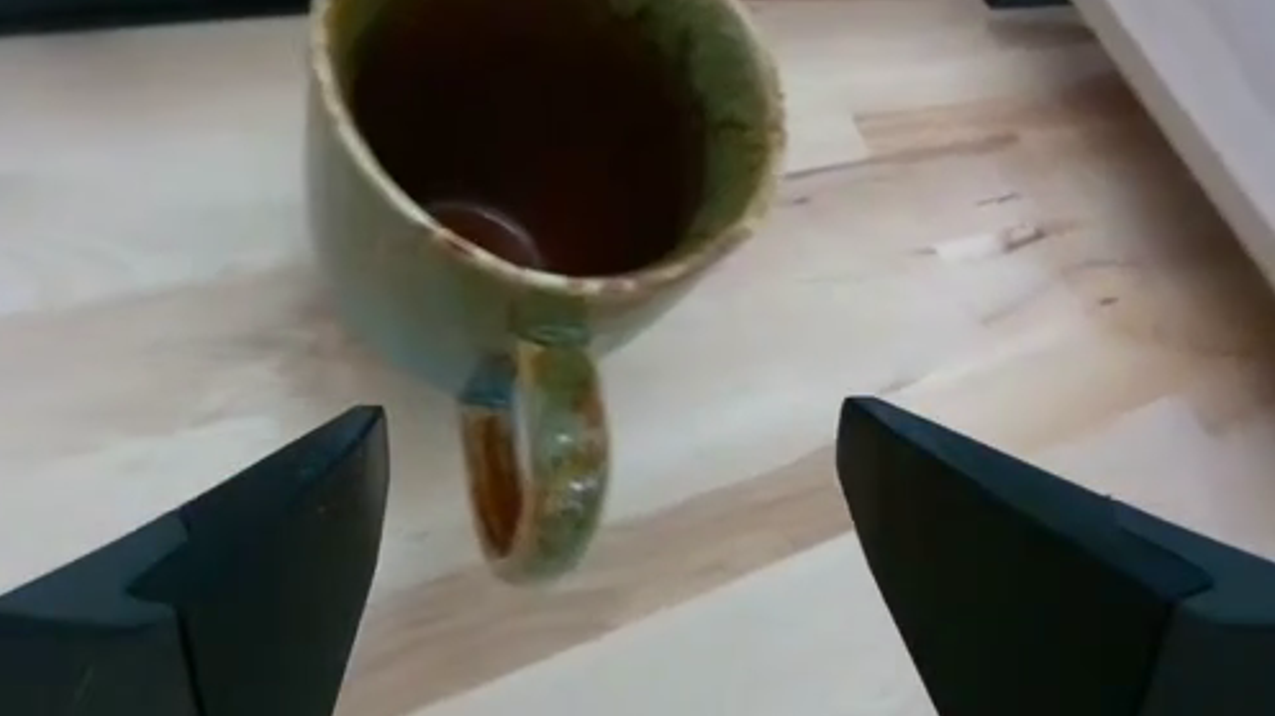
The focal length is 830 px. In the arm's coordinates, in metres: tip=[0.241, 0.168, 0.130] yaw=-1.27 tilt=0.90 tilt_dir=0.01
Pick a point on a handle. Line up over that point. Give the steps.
Handle: at (534, 409)
Going straight down, the gripper lands at: (501, 521)
Gap right in the picture: about 0.003 m
Gap up in the picture: about 0.018 m
Picture right, in the arm's axes = (cos(yaw), sin(yaw)) = (cos(-1.27), sin(-1.27)) = (0.296, -0.955)
Picture up, in the arm's axes = (-sin(yaw), cos(yaw)) = (0.955, 0.296)
Move = gap right * picture right + gap up * picture up = 0.003 * (0.296, -0.955) + 0.018 * (0.955, 0.296) = (0.018, 0.002) m
New position = tip + move = (0.241, 0.168) + (0.018, 0.002) = (0.259, 0.170) m
Length of the move = sqrt(0.018^2 + 0.002^2) = 0.018 m
Already lined up (within 0.02 m)? 0.018 < 0.02, so yes
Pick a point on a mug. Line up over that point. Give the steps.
Mug: at (545, 142)
Going straight down, the gripper lands at: (501, 521)
Gap right in the picture: about 0.023 m
Gap up in the picture: about 0.118 m
Picture right, in the arm's axes = (cos(yaw), sin(yaw)) = (cos(-1.27), sin(-1.27)) = (0.296, -0.955)
Picture up, in the arm's axes = (-sin(yaw), cos(yaw)) = (0.955, 0.296)
Move = gap right * picture right + gap up * picture up = 0.023 * (0.296, -0.955) + 0.118 * (0.955, 0.296) = (0.119, 0.013) m
New position = tip + move = (0.241, 0.168) + (0.119, 0.013) = (0.360, 0.181) m
Length of the move = sqrt(0.119^2 + 0.013^2) = 0.120 m
Already lined up (within 0.02 m)? 0.120 >= 0.02, so no
